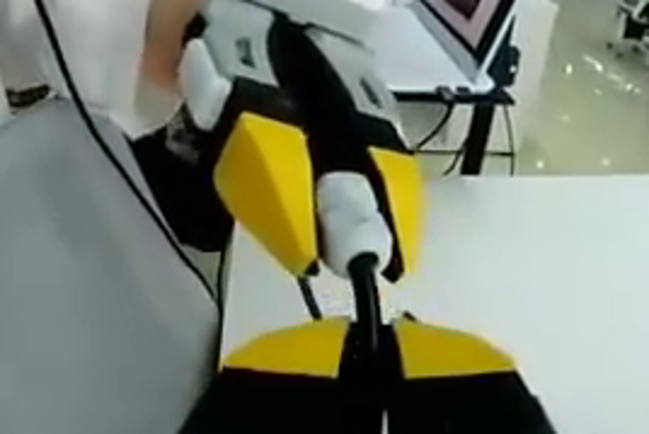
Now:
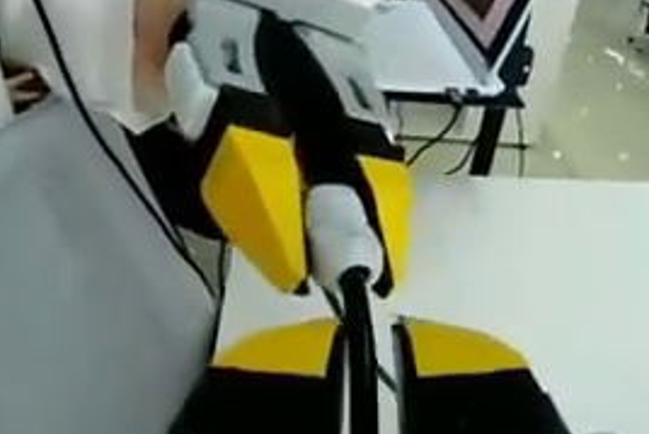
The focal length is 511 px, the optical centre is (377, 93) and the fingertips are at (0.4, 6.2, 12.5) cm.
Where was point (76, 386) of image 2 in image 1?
[80, 391]
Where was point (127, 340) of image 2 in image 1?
[129, 345]
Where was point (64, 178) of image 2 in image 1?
[64, 177]
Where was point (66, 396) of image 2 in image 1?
[70, 401]
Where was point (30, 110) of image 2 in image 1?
[28, 109]
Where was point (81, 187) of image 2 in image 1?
[81, 187]
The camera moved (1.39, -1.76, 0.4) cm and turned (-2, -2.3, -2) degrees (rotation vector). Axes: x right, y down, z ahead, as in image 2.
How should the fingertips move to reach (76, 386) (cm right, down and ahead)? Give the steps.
In image 1: (80, 391)
Lens distortion: too large to triangulate
Depth by eye ~ 23.1 cm
Right of the camera ~ -18.2 cm
Down from the camera ~ 17.7 cm
From the fingertips = (right, down, depth) - fingertips = (-18.2, 17.7, 23.1) - (0.4, 6.2, 12.5) = (-18.6, 11.5, 10.6) cm
Between the fingers? no
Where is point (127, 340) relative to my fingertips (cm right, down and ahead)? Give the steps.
In image 1: (129, 345)
Lens distortion: too large to triangulate
Depth by eye ~ 29.3 cm
Right of the camera ~ -17.4 cm
Down from the camera ~ 17.1 cm
From the fingertips = (right, down, depth) - fingertips = (-17.4, 17.1, 29.3) - (0.4, 6.2, 12.5) = (-17.8, 10.9, 16.8) cm
Between the fingers? no
